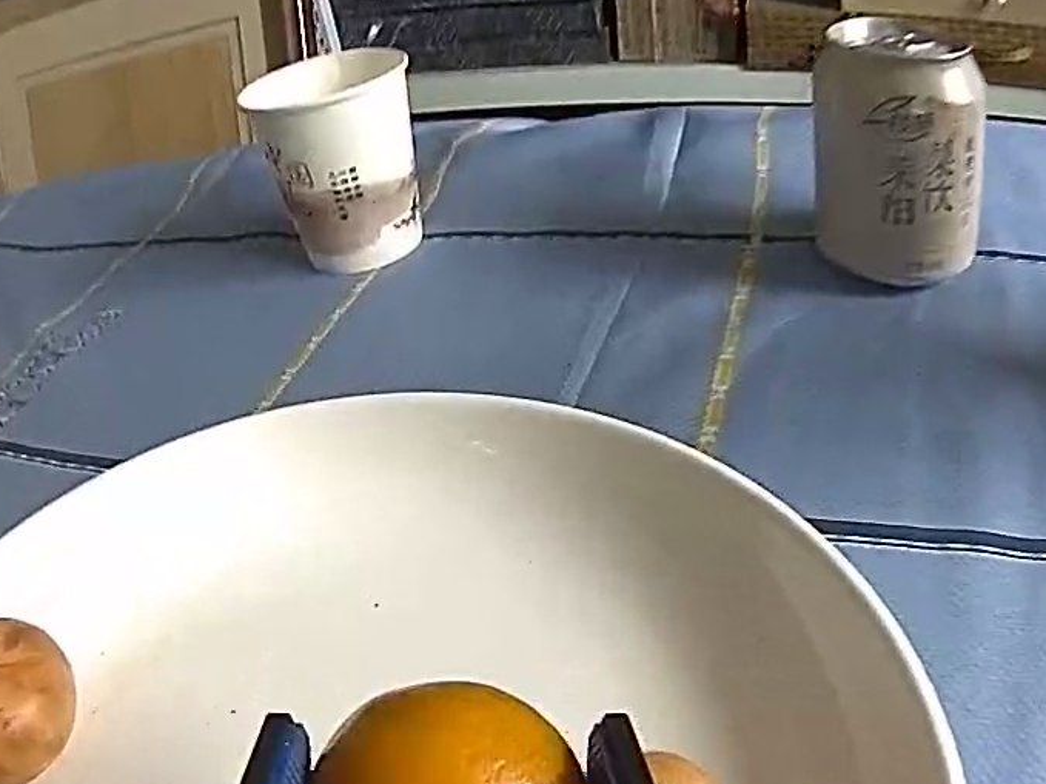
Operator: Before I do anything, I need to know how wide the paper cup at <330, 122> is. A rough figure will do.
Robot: 6 centimeters
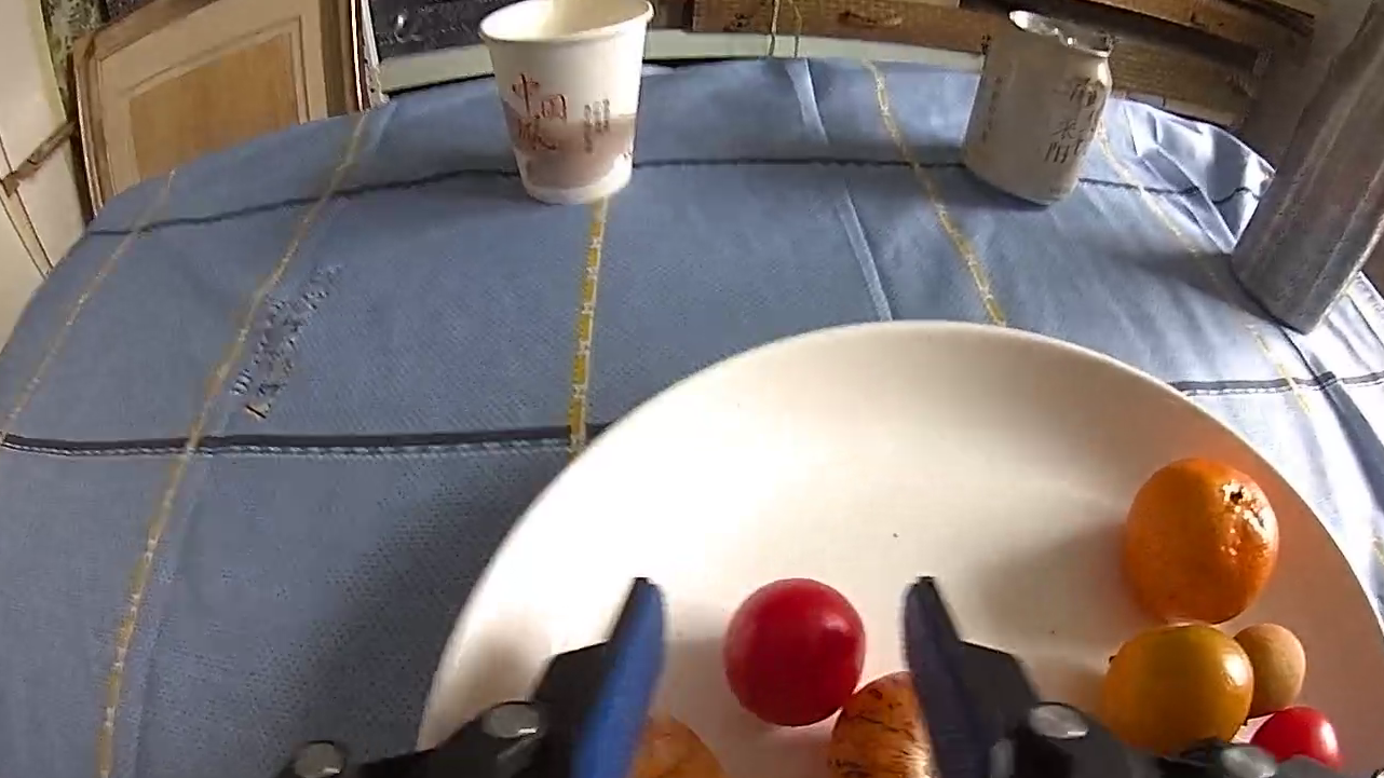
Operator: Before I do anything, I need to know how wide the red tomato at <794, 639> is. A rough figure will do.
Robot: 3 centimeters
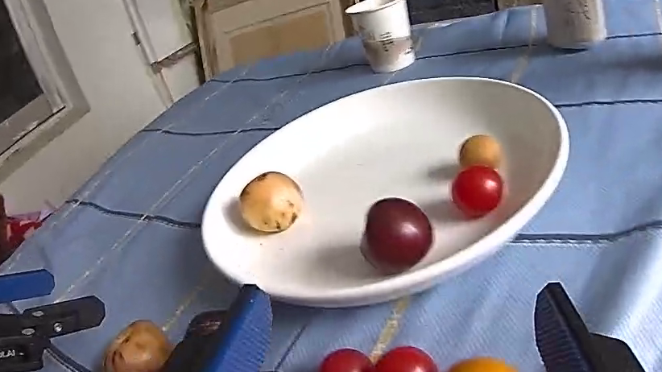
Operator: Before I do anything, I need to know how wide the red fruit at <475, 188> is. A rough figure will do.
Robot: 3 centimeters
